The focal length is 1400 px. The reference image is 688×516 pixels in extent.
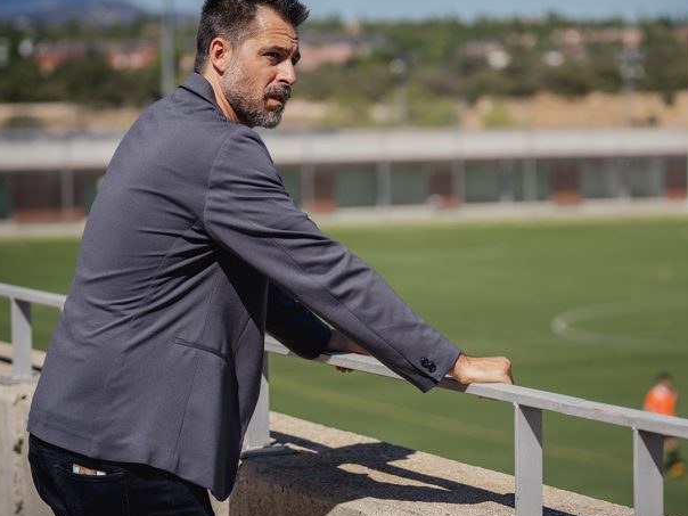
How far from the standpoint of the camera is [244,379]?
4.04 m

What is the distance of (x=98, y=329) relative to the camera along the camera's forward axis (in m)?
3.88

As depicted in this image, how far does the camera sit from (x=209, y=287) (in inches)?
154

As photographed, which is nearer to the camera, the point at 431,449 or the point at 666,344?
the point at 431,449

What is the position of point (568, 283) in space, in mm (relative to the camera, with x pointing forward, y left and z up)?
(48524, -7825, -872)

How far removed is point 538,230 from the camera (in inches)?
2689

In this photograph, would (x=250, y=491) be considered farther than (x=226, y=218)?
Yes

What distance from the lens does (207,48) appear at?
159 inches

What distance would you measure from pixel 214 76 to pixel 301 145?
73.2m

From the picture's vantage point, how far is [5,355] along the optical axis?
7346 mm

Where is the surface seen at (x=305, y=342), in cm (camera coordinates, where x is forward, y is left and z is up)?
(472, 13, -28)

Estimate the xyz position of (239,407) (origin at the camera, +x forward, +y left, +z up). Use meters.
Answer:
(4.02, 0.30, -0.43)

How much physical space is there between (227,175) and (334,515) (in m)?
1.44

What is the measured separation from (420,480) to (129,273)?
5.44ft

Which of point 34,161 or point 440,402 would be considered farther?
point 34,161

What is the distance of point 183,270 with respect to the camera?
3867 millimetres

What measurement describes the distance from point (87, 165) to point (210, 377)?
69.0 meters

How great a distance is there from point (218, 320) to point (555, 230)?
215 ft

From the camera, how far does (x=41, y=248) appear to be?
58.7 meters

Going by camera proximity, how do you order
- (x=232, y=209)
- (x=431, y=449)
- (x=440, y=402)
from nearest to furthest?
(x=232, y=209) < (x=431, y=449) < (x=440, y=402)

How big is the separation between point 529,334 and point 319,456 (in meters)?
32.7

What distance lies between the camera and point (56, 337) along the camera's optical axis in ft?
13.1

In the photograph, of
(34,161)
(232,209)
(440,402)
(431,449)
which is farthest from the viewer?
(34,161)
